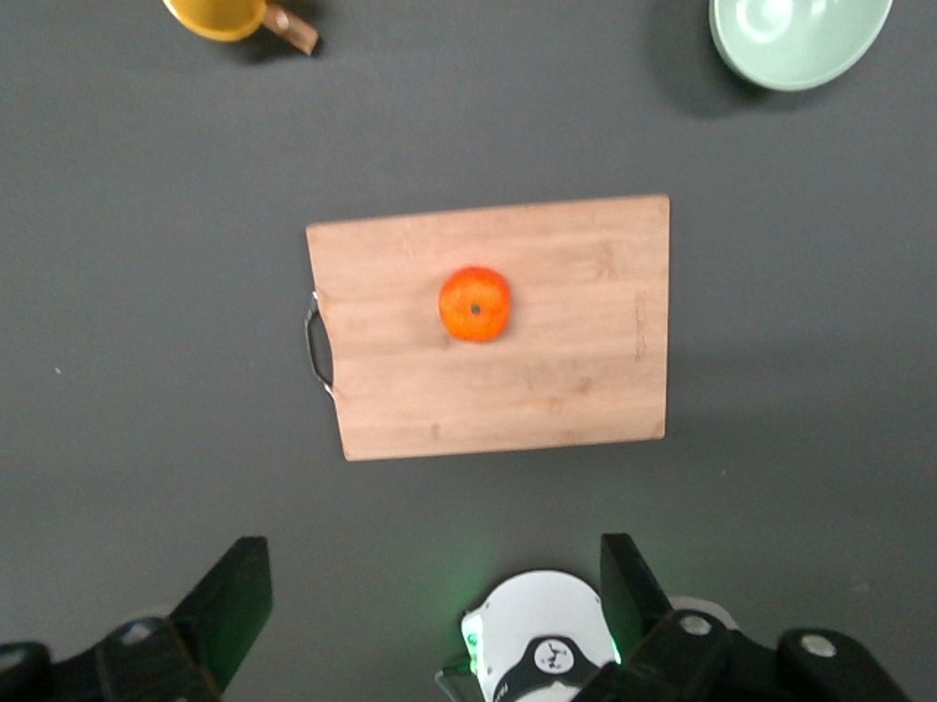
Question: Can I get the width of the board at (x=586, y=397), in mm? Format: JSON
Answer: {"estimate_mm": 326}

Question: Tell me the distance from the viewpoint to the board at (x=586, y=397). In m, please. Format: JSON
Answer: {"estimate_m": 0.564}

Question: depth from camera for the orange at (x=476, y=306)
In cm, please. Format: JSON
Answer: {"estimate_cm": 48.1}

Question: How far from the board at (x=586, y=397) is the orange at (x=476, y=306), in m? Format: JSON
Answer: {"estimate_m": 0.160}

